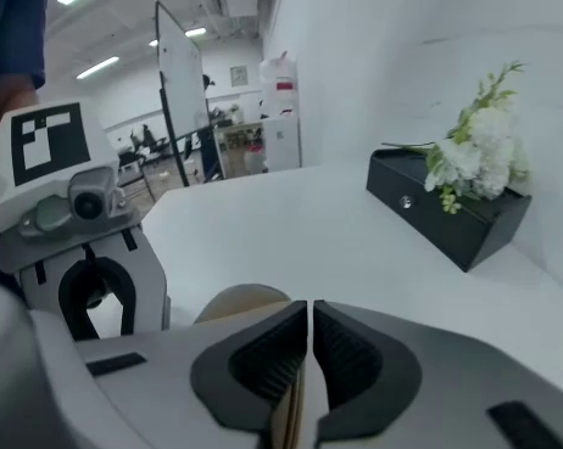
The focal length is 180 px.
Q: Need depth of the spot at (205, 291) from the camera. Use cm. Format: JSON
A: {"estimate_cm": 20.6}
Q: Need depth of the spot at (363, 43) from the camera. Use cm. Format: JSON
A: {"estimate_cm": 37.7}
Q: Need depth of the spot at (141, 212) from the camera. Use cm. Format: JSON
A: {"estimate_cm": 242.4}
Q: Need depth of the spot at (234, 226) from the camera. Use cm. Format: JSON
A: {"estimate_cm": 30.6}
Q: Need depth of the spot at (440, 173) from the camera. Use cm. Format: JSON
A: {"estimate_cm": 16.0}
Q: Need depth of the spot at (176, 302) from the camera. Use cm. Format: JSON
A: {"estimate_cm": 19.6}
